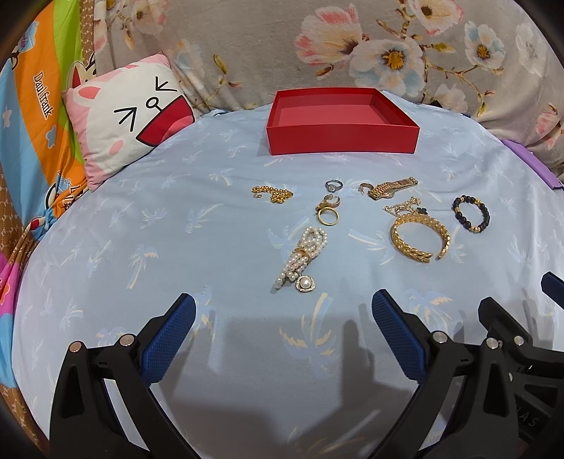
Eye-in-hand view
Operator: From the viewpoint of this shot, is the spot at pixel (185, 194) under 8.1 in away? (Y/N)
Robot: N.
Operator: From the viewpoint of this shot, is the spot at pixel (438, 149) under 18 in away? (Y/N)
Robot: Y.
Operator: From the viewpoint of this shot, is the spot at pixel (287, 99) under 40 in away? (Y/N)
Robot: Y.
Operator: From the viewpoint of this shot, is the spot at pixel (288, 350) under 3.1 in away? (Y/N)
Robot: N.
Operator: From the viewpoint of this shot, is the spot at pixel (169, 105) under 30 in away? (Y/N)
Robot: Y.
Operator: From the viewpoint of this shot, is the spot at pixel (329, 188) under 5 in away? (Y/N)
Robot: N.
